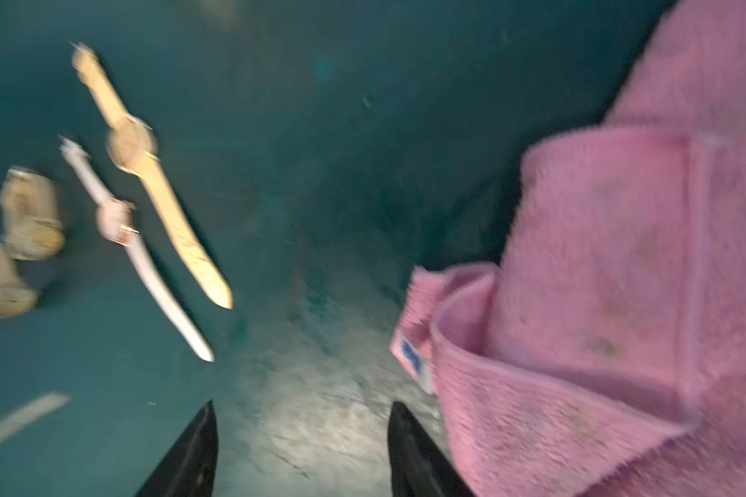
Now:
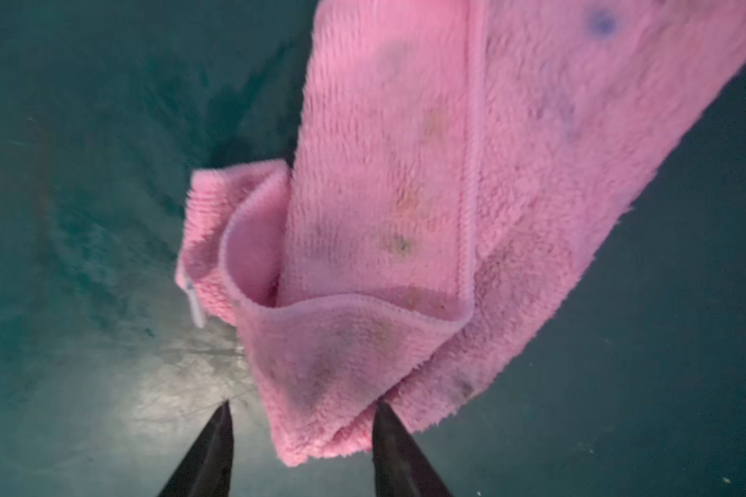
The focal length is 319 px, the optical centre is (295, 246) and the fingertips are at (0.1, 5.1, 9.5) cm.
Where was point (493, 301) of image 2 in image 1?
[734, 425]
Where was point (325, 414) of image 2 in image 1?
out of view
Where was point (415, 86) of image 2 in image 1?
[627, 215]
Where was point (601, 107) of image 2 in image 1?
out of view
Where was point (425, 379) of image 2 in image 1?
[654, 492]
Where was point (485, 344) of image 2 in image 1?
[730, 470]
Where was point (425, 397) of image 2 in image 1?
out of view
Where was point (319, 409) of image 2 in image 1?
[514, 491]
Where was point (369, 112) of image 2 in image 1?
[577, 234]
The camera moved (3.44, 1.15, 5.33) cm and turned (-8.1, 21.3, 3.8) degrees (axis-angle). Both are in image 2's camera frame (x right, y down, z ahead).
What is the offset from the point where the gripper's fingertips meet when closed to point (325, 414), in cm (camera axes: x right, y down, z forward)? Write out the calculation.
Same point in image 1: out of view, so can't triangulate
Depth ≈ 10.3 cm
Right of the camera ≈ 1.0 cm
Down from the camera ≈ 5.1 cm
Offset = (right, down, depth) - fingertips = (1.0, 5.1, 10.3) - (0.1, 5.1, 9.5) = (0.9, 0.0, 0.8) cm
Is that point where the fingertips would close? maybe
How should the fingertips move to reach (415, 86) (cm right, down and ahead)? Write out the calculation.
Same point in image 1: (627, 215)
Lens distortion: small, but non-square pixels can throw off triangulation
Depth ≈ 10.1 cm
Right of the camera ≈ 3.8 cm
Down from the camera ≈ -4.7 cm
Offset = (right, down, depth) - fingertips = (3.8, -4.7, 10.1) - (0.1, 5.1, 9.5) = (3.7, -9.8, 0.6) cm
Is that point where the fingertips would close? no
